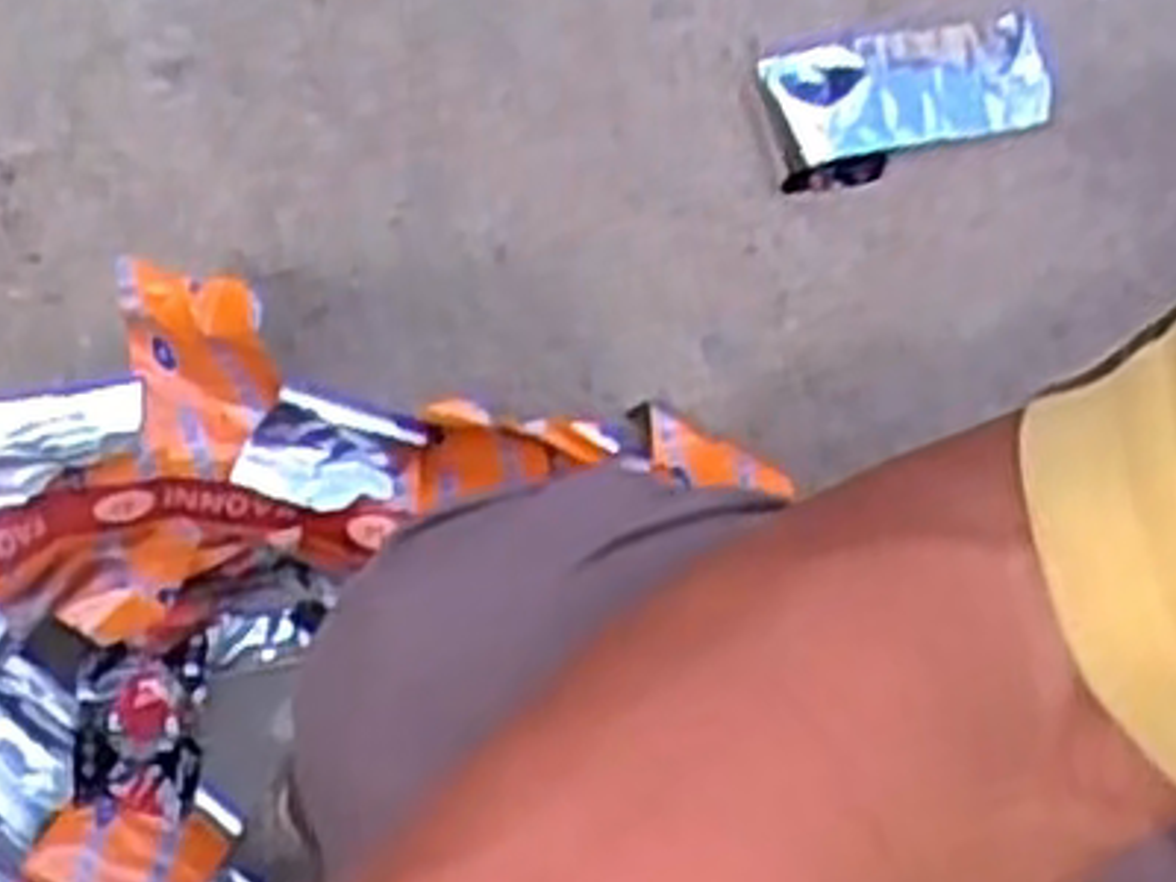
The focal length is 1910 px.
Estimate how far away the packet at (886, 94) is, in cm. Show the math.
Endpoints: (770, 127), (1050, 72)
Real size ~ 14.1 cm
Size in the image = sqrt((1050 - 770)**2 + (127 - 72)**2) = 285 px
Distance from the camera = focal length * real size / size in the image = 1910 * 14.1 / 285 = 94.5 cm
